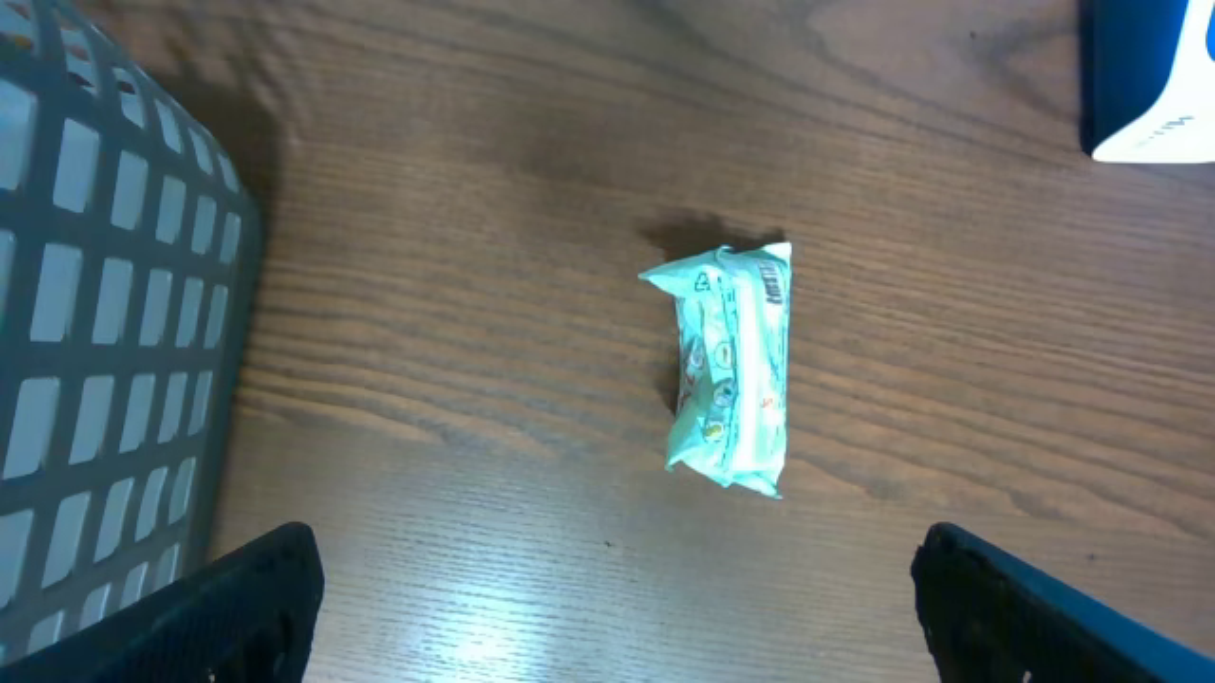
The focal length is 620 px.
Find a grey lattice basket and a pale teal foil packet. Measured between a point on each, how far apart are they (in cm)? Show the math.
Grey lattice basket: pixel (128, 217), depth ≈ 18.8 cm
Pale teal foil packet: pixel (728, 285), depth ≈ 28.3 cm
Difference in the image plane ≈ 20.3 cm
Depth difference = 28.3 - 18.8 = 9.5 cm
Total distance = sqrt(difference in the image plane^2 + depth difference^2) = sqrt(20.3^2 + 9.5^2) = 22.4 cm
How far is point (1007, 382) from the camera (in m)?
0.330
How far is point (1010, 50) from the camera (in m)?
0.340
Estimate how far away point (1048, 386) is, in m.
0.331
